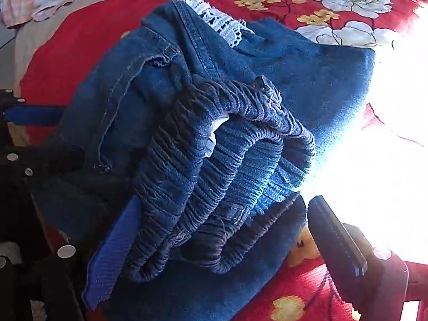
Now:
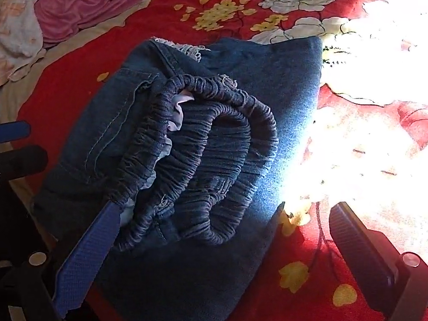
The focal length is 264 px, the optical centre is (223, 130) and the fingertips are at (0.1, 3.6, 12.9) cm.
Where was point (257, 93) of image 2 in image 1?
[297, 101]
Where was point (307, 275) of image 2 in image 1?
[302, 313]
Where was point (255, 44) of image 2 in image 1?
[303, 39]
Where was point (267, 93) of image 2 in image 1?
[307, 100]
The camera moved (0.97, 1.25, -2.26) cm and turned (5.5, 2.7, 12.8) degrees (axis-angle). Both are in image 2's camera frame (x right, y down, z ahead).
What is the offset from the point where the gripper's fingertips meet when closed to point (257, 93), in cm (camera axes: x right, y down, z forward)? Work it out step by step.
In image 1: (297, 101)
Lens distortion: too large to triangulate
Estimated depth ≈ 18.1 cm
Right of the camera = (x − centre x) × depth ÷ focal length = (257 − 223) × 18.1 ÷ 264 = 2.3 cm
Down from the camera = (y − centre y) × depth ÷ focal length = (93 − 130) × 18.1 ÷ 264 = -2.5 cm
From the fingertips = (right, down, depth) − fingertips = (2.3, -2.5, 18.1) − (0.1, 3.6, 12.9) = (2.2, -6.1, 5.2) cm
Would the fingertips close on that exact spot? no
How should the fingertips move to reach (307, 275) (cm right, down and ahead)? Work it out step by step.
In image 1: (302, 313)
Lens distortion: too large to triangulate
Estimated depth ≈ 11.7 cm
Right of the camera ≈ 4.4 cm
Down from the camera ≈ 7.5 cm
From the fingertips = (right, down, depth) − fingertips = (4.4, 7.5, 11.7) − (0.1, 3.6, 12.9) = (4.3, 3.9, -1.2) cm
Would the fingertips close on that exact spot? no
